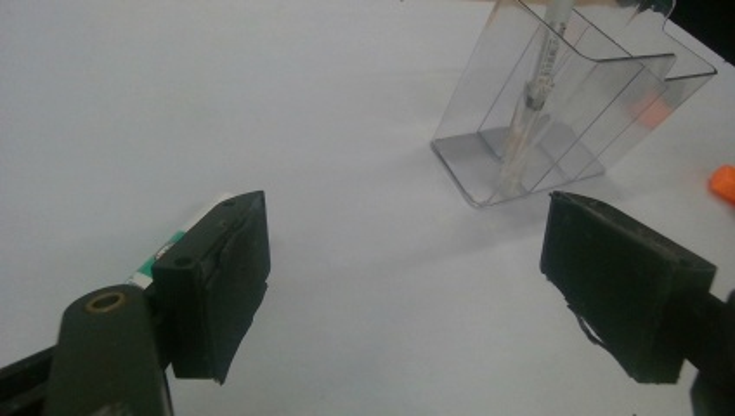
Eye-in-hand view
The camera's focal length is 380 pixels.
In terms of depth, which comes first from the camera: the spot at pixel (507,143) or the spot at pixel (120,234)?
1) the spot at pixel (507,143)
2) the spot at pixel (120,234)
2
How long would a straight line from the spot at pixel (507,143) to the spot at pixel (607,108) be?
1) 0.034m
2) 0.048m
2
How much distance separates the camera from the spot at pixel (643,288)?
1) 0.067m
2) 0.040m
1
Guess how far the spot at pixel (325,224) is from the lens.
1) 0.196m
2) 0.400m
1
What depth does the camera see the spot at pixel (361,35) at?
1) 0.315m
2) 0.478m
1
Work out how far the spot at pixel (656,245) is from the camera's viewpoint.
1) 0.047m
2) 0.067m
2
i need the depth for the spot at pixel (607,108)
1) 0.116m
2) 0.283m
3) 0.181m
3
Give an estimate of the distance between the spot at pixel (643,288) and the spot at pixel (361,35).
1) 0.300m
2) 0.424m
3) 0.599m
1
